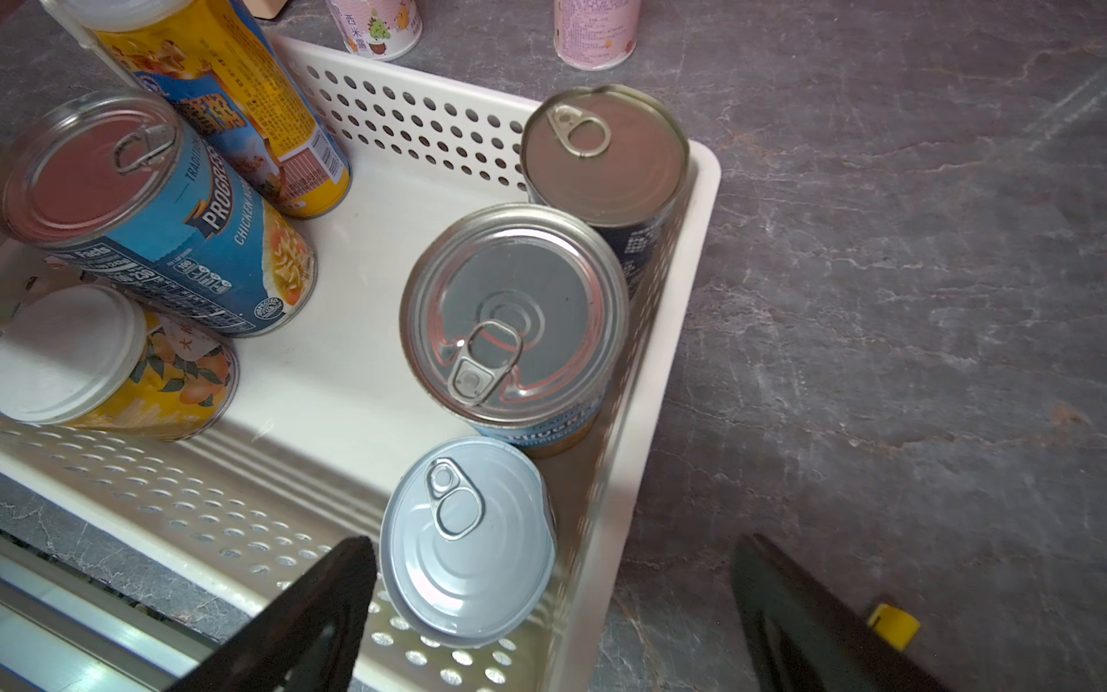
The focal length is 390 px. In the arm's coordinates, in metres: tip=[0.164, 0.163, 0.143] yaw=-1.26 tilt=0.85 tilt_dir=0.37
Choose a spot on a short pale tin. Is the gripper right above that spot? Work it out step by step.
Short pale tin: pixel (467, 540)
Going straight down, the gripper lands at: (561, 540)
Gap right in the image ≈ -0.039 m
Gap up in the image ≈ -0.001 m
Image right, in the arm's axes = (cos(yaw), sin(yaw)) = (cos(-1.26), sin(-1.26)) = (0.306, -0.952)
Image up, in the arm's axes = (-sin(yaw), cos(yaw)) = (0.952, 0.306)
Move = gap right * image right + gap up * image up = -0.039 * (0.306, -0.952) + (-0.001) * (0.952, 0.306) = (-0.013, 0.037) m
Goal = tip + move = (0.164, 0.163) + (-0.013, 0.037) = (0.151, 0.200) m
Distance to move = sqrt((-0.013)^2 + 0.037^2) = 0.039 m
Lined up (within 0.02 m)? 0.039 >= 0.02, so no
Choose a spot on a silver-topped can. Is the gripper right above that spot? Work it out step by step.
Silver-topped can: pixel (515, 312)
Going straight down, the gripper lands at: (561, 540)
Gap right in the image ≈ -0.014 m
Gap up in the image ≈ 0.076 m
Image right, in the arm's axes = (cos(yaw), sin(yaw)) = (cos(-1.26), sin(-1.26)) = (0.306, -0.952)
Image up, in the arm's axes = (-sin(yaw), cos(yaw)) = (0.952, 0.306)
Move = gap right * image right + gap up * image up = -0.014 * (0.306, -0.952) + 0.076 * (0.952, 0.306) = (0.068, 0.037) m
Goal = tip + move = (0.164, 0.163) + (0.068, 0.037) = (0.232, 0.200) m
Distance to move = sqrt(0.068^2 + 0.037^2) = 0.077 m
Lined up (within 0.02 m)? 0.077 >= 0.02, so no
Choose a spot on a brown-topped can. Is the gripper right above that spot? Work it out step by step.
Brown-topped can: pixel (605, 150)
Going straight down, the gripper lands at: (561, 540)
Gap right in the image ≈ 0.023 m
Gap up in the image ≈ 0.148 m
Image right, in the arm's axes = (cos(yaw), sin(yaw)) = (cos(-1.26), sin(-1.26)) = (0.306, -0.952)
Image up, in the arm's axes = (-sin(yaw), cos(yaw)) = (0.952, 0.306)
Move = gap right * image right + gap up * image up = 0.023 * (0.306, -0.952) + 0.148 * (0.952, 0.306) = (0.148, 0.023) m
Goal = tip + move = (0.164, 0.163) + (0.148, 0.023) = (0.312, 0.186) m
Distance to move = sqrt(0.148^2 + 0.023^2) = 0.150 m
Lined up (within 0.02 m)? 0.150 >= 0.02, so no
